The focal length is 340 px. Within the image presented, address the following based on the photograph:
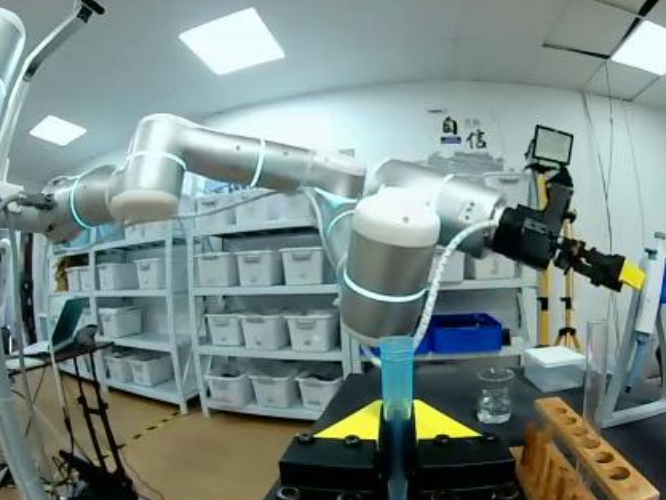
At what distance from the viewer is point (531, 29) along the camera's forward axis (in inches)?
64.80

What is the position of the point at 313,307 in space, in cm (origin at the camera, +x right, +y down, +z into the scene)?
(-14.8, 42.4, 249.6)

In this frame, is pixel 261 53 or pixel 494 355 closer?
pixel 494 355

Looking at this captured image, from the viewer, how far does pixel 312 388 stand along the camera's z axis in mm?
2058

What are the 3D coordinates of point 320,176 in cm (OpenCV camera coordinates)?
(-2.3, -11.9, 53.9)

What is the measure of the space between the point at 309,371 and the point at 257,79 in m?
2.38

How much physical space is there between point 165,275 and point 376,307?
2.47 meters

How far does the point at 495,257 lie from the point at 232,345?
1.86 meters

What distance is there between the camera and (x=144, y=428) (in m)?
1.91

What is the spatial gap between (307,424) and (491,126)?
8.675ft

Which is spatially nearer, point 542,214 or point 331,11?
point 542,214

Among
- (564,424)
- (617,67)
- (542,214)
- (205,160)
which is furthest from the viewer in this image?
(617,67)

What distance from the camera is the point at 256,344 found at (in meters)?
2.17

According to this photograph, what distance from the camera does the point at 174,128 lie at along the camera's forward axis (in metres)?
0.54

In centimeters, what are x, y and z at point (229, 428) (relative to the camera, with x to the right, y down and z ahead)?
(-77.2, 118.9, 201.8)

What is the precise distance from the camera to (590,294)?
2005mm

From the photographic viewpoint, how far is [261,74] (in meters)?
2.51

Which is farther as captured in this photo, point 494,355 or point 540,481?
point 494,355

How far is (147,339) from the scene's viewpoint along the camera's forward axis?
2.57m

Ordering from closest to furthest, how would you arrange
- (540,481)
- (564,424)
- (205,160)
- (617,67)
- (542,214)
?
(540,481) < (564,424) < (542,214) < (205,160) < (617,67)

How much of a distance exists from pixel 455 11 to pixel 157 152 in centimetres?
207.0

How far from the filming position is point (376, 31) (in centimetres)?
197.6

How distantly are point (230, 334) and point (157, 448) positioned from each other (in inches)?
38.41
